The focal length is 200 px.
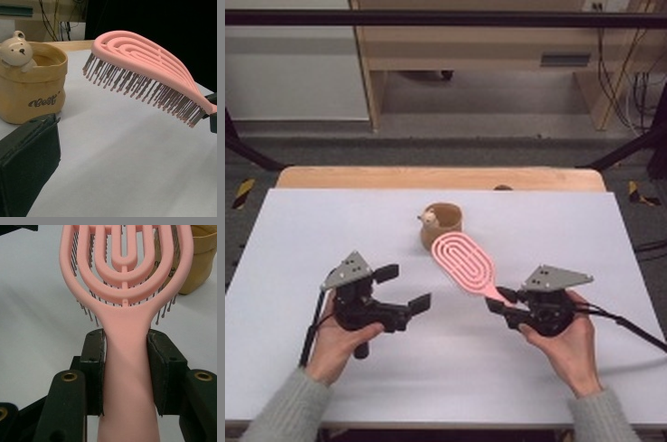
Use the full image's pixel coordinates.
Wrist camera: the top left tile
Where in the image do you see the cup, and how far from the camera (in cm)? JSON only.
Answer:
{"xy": [25, 85], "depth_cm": 21.6}

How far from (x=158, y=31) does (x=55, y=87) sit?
4.238 feet

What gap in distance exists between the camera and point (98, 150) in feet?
0.79

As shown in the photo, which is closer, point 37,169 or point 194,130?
point 37,169

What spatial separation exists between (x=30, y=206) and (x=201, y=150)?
27.2 cm

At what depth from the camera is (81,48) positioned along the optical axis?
0.53m

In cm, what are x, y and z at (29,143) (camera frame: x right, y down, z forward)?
(-2.7, 1.2, 7.1)

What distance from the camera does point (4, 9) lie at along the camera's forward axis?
4.200ft

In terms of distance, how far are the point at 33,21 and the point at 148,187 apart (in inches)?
68.36

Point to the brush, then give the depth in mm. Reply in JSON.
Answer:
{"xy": [144, 68], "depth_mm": 132}

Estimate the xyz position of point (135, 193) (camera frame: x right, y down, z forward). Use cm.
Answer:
(2.9, 9.0, 20.5)

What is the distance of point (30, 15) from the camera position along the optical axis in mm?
1392

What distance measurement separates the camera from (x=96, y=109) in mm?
306

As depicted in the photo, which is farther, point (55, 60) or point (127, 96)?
point (127, 96)

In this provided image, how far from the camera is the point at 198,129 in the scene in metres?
0.33

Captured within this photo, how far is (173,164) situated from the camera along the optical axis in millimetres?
250

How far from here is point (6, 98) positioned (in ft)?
0.74

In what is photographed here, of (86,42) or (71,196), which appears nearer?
(71,196)

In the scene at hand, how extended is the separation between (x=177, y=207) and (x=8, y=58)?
0.23 meters
